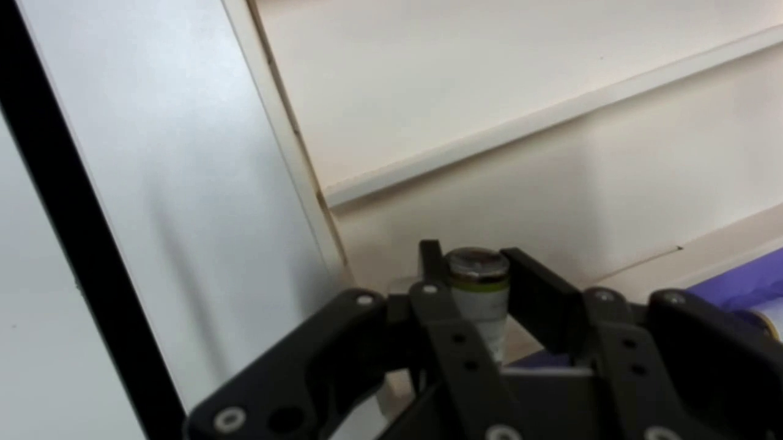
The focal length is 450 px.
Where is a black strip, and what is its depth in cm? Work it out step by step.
Location: (33, 117)
Opposite edges: (56, 233), (102, 214)
Size in pixels = √((102 - 56)² + (233 - 214)²) = 50 px
Actual size ≈ 1.8 cm
Depth = focal length · actual size / size in pixels = 450 · 1.8 / 50 = 16.2 cm
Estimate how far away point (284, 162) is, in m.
0.182
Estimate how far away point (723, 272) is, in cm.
21.8
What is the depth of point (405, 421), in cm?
8.3
